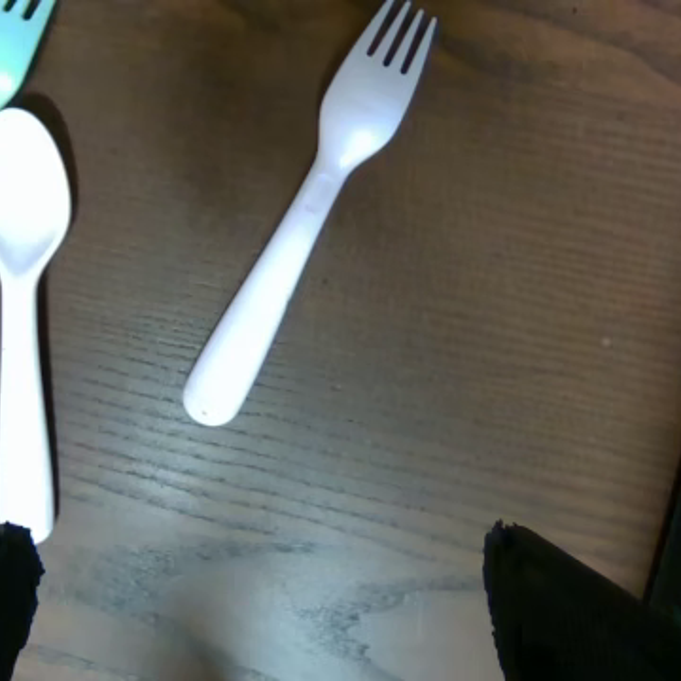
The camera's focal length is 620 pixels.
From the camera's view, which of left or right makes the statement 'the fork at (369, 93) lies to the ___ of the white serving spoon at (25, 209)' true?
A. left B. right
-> B. right
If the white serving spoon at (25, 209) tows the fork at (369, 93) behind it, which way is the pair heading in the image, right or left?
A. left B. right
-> A. left
